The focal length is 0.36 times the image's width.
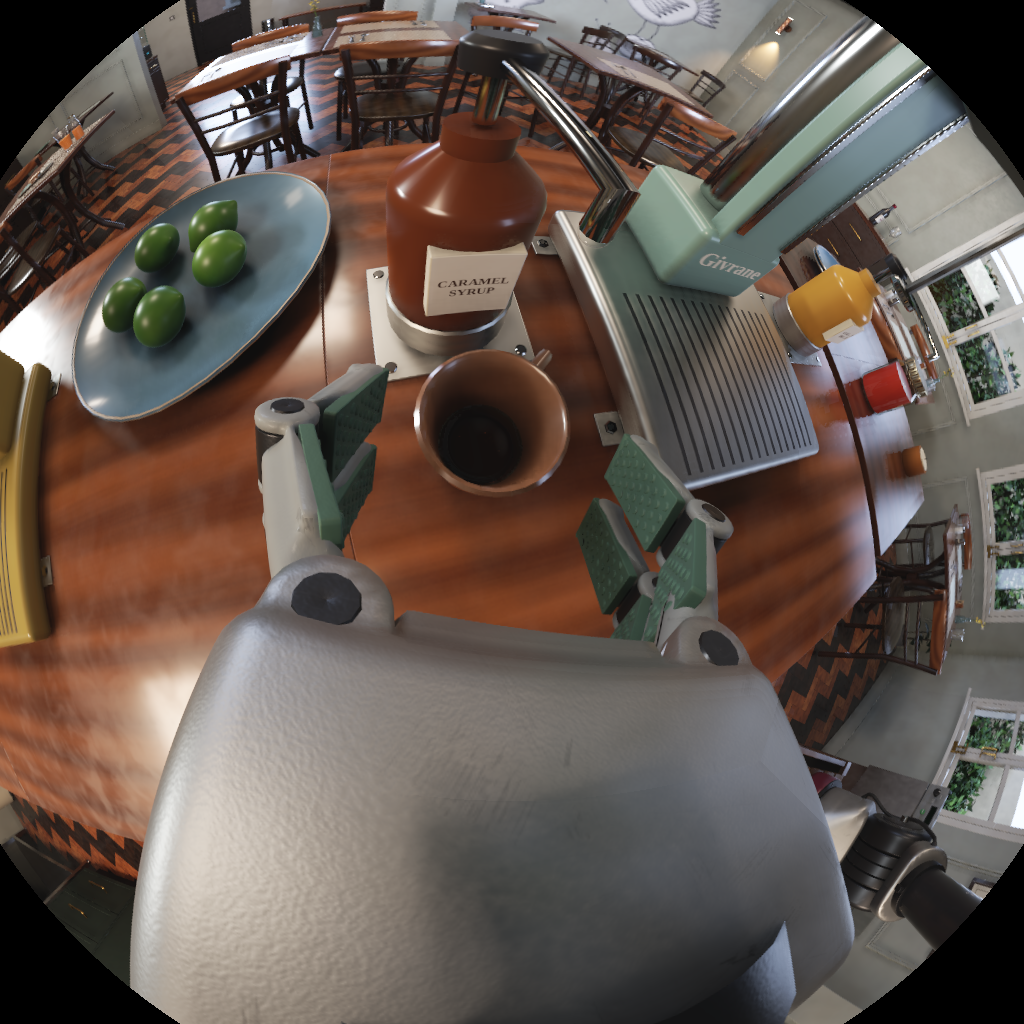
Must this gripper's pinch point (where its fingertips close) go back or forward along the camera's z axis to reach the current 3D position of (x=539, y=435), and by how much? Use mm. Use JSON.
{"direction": "forward", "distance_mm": 60}

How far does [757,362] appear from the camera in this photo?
0.845ft

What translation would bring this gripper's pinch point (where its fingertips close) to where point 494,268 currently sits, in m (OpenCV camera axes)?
(-0.002, -0.097, 0.014)

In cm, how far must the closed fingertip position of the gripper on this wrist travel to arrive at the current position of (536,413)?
7.2

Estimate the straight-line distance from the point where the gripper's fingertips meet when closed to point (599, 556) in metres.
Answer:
0.049

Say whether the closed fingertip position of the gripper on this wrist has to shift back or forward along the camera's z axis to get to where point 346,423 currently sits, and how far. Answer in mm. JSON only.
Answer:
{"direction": "back", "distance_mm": 44}

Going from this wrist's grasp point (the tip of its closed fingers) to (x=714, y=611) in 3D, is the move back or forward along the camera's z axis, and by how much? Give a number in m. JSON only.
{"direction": "back", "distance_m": 0.063}

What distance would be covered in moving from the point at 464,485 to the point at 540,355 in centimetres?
8.4

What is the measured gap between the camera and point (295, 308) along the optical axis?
19.9 cm

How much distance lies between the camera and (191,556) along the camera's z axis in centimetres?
16.7

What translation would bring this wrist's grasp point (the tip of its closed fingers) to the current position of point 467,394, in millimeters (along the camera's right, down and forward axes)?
(-17, -49, 61)

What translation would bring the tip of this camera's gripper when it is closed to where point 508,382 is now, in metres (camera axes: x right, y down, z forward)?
(0.005, -0.053, 0.053)

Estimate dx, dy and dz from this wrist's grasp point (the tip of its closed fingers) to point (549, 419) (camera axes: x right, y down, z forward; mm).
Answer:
(25, -32, 50)

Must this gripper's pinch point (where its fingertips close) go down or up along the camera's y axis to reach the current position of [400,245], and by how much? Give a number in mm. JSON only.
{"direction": "up", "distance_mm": 108}

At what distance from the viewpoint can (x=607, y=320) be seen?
0.223 meters

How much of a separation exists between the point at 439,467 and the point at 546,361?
0.083m

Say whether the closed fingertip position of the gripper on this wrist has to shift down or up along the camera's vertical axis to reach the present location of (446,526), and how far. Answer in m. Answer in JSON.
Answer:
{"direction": "down", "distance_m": 0.022}

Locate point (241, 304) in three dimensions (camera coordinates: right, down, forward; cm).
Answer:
(-19.1, -14.7, 18.1)

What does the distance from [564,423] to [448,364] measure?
60 millimetres

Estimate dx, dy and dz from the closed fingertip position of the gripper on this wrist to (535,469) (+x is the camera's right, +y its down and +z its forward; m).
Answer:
(0.018, -0.006, 0.046)
